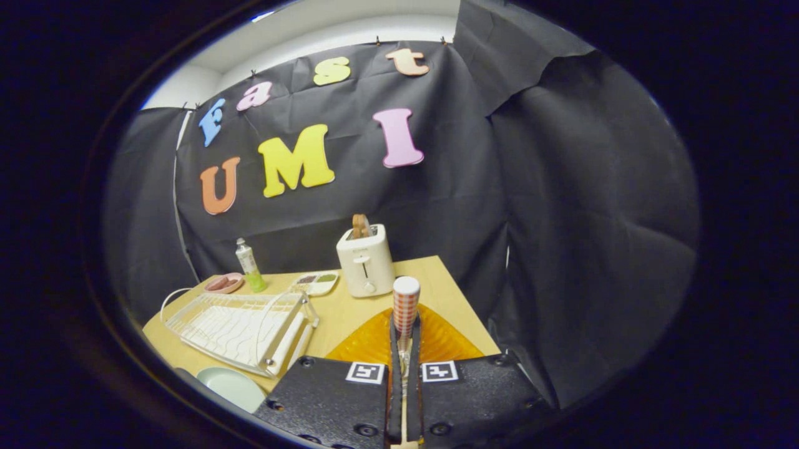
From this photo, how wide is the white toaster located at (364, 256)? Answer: 12.5 cm
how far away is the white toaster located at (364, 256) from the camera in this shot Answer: 46.4 cm
